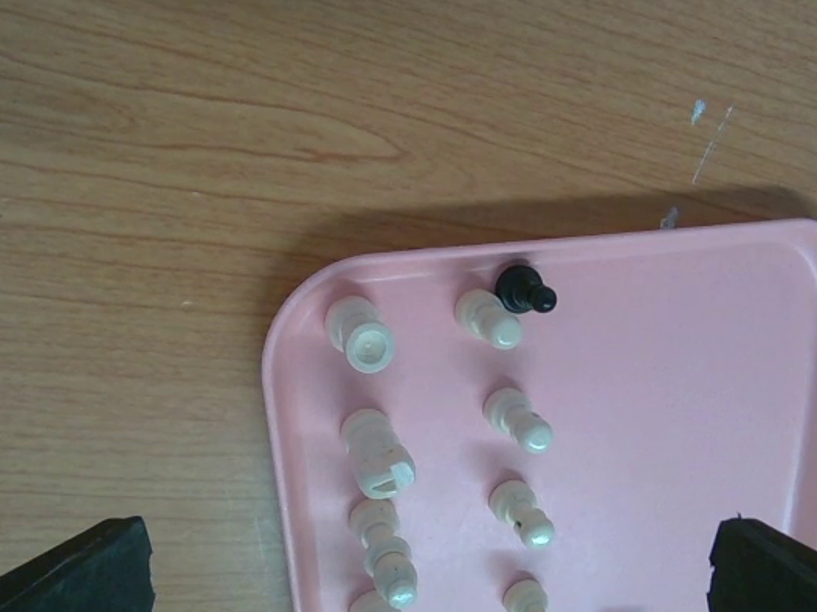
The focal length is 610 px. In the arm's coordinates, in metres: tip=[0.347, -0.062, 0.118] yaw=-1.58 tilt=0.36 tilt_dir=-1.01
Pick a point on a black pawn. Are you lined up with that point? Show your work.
Black pawn: at (520, 288)
Where the gripper would land: (333, 371)
Offset right in the picture ≈ 0.058 m
Offset up in the picture ≈ 0.026 m
Picture right, in the arm's axes = (cos(yaw), sin(yaw)) = (cos(-1.58), sin(-1.58)) = (-0.009, -1.000)
Picture up, in the arm's axes = (-sin(yaw), cos(yaw)) = (1.000, -0.009)
Move = offset right × picture right + offset up × picture up = 0.058 × (-0.009, -1.000) + 0.026 × (1.000, -0.009) = (0.025, -0.058) m
New position = tip + move = (0.347, -0.062) + (0.025, -0.058) = (0.372, -0.120) m
Length of the move = √(0.025² + (-0.058)²) = 0.063 m
Lined up (within 0.02 m)? 0.063 ≥ 0.02, so no
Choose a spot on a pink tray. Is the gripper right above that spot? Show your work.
Pink tray: at (689, 358)
Where the gripper would land: (333, 371)
Offset right in the picture ≈ 0.133 m
Offset up in the picture ≈ -0.006 m, ignoring height (the point only appears above the landing spot because of the viewpoint)
Picture right, in the arm's axes = (cos(yaw), sin(yaw)) = (cos(-1.58), sin(-1.58)) = (-0.009, -1.000)
Picture up, in the arm's axes = (-sin(yaw), cos(yaw)) = (1.000, -0.009)
Move = offset right × picture right + offset up × picture up = 0.133 × (-0.009, -1.000) + (-0.006) × (1.000, -0.009) = (-0.007, -0.133) m
New position = tip + move = (0.347, -0.062) + (-0.007, -0.133) = (0.340, -0.195) m
Length of the move = √((-0.007)² + (-0.133)²) = 0.133 m
Lined up (within 0.02 m)? 0.133 ≥ 0.02, so no
